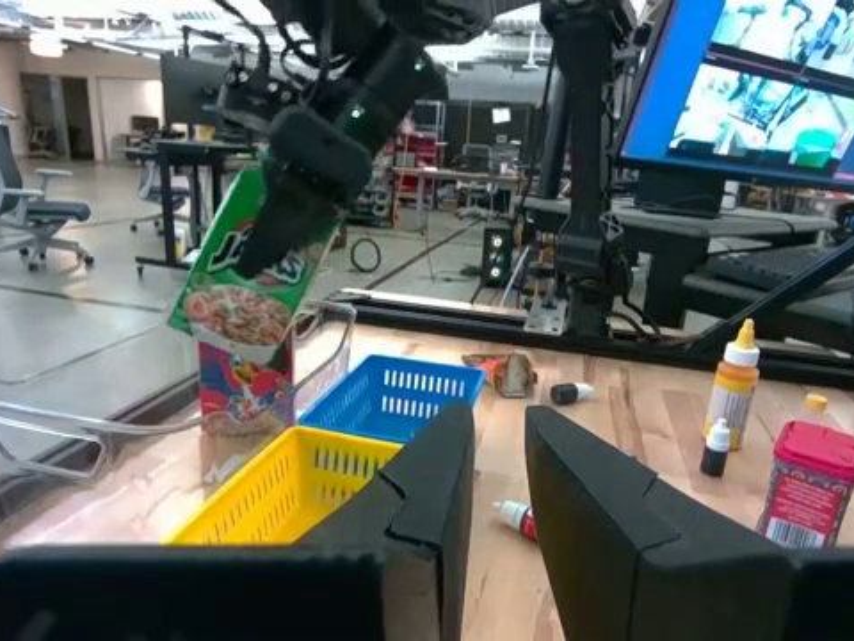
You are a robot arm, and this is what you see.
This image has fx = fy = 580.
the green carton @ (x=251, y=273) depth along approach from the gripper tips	28.6cm.
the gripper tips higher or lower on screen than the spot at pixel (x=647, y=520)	Higher.
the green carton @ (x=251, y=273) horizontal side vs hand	Left.
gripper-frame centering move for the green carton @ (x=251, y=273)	14.6cm left and 4.5cm down.
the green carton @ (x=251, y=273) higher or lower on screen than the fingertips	Higher.
